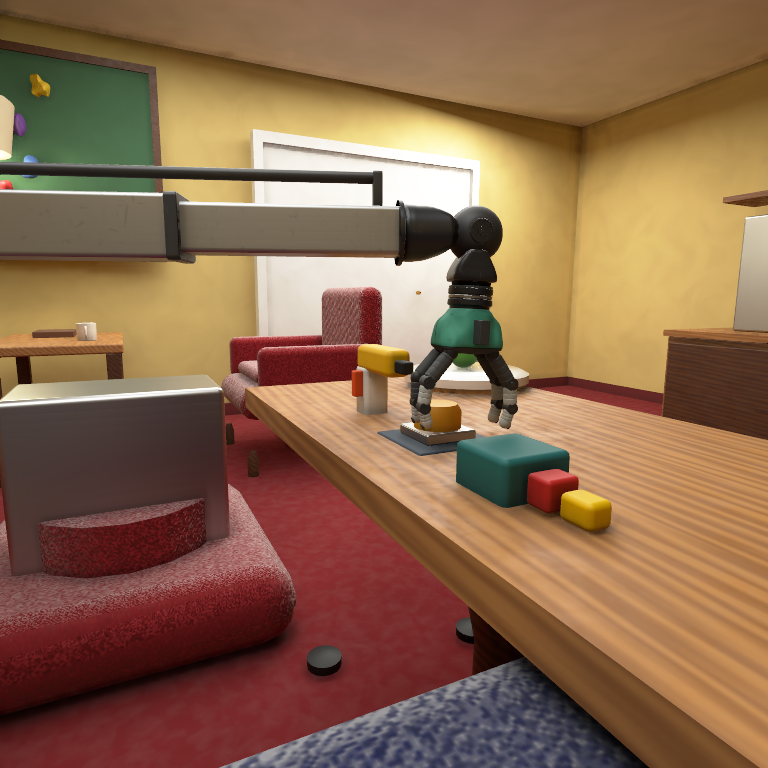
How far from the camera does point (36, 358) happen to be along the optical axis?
12.138 feet

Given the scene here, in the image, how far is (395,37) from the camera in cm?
362.2

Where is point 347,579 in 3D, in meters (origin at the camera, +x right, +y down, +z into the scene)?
(-0.123, 0.661, 1.804)

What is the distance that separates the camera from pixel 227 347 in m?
4.25

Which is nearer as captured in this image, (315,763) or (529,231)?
(315,763)

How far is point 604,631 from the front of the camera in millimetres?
362

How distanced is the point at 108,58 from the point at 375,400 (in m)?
3.90

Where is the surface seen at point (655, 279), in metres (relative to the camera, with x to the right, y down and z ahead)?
(2.466, -0.949, 4.844)

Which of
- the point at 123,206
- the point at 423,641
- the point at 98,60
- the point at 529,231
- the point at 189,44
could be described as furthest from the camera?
the point at 529,231

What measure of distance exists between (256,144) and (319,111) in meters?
0.68

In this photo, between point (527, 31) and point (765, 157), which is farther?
point (765, 157)

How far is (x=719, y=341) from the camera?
10.377 ft

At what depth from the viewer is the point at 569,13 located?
10.845 feet

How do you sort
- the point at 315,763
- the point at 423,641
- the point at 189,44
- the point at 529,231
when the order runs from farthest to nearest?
the point at 529,231 → the point at 189,44 → the point at 423,641 → the point at 315,763

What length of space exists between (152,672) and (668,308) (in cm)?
482.5

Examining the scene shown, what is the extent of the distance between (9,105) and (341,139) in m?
2.29

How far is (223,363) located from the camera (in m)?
4.26

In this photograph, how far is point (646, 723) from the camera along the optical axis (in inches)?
12.39

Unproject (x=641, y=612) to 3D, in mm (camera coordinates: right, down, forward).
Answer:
(186, 165, 385)

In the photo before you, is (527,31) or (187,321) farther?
(187,321)

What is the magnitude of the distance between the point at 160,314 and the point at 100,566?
2934mm

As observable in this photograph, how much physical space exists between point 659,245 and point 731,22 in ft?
5.79

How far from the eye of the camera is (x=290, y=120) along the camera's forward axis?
4210mm
